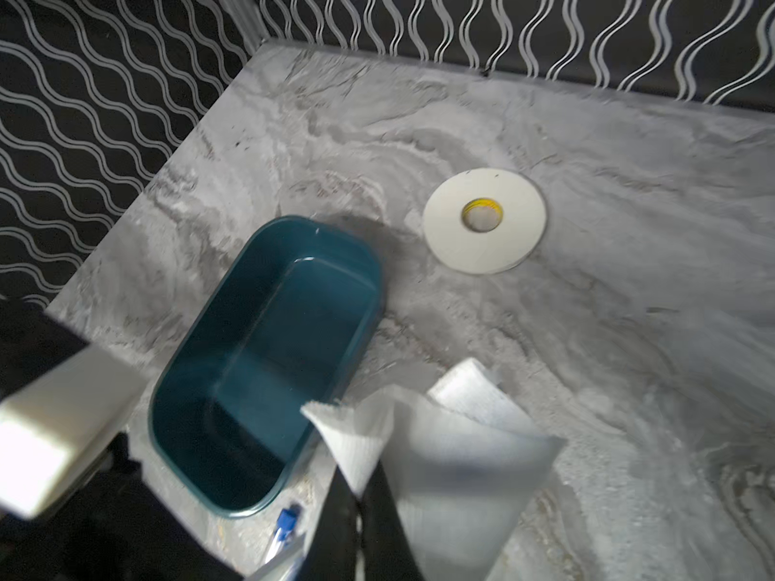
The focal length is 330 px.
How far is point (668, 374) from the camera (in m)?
0.26
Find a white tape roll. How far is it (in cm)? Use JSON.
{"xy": [483, 210], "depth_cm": 35.5}
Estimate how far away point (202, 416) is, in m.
0.35
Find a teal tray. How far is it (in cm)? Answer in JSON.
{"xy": [270, 349], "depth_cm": 36.4}
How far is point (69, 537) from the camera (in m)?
0.11
